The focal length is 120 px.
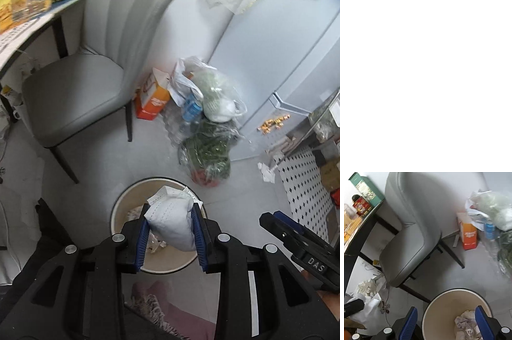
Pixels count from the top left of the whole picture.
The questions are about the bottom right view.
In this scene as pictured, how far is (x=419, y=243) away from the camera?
2.055ft

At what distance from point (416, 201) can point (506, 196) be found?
47.6 centimetres

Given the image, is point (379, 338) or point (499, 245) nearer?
point (379, 338)

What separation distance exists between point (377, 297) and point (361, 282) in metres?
1.618

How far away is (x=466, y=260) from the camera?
925mm

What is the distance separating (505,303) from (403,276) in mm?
632

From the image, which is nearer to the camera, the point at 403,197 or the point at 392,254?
the point at 403,197

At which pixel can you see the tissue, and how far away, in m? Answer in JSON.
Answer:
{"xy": [370, 308], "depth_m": 0.151}

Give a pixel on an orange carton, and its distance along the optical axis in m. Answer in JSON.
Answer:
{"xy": [469, 235], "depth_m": 0.852}

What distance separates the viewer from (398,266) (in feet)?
2.038

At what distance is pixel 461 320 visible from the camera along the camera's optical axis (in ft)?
1.585

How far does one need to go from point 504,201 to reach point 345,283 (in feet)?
2.771

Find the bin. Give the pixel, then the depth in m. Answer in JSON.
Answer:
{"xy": [434, 314], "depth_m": 0.399}

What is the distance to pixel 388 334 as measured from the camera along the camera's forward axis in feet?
0.206

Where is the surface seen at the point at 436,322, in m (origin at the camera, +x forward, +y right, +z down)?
(0.406, 0.028, 0.257)

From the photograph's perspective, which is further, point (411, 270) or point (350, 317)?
point (411, 270)

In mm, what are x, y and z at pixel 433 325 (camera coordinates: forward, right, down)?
(385, 12, 262)

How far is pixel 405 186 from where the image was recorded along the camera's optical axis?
16.54 inches

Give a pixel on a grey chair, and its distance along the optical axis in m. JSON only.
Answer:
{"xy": [411, 227], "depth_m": 0.828}

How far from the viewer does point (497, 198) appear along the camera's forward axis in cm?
50.0

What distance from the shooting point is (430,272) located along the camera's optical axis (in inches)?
41.59
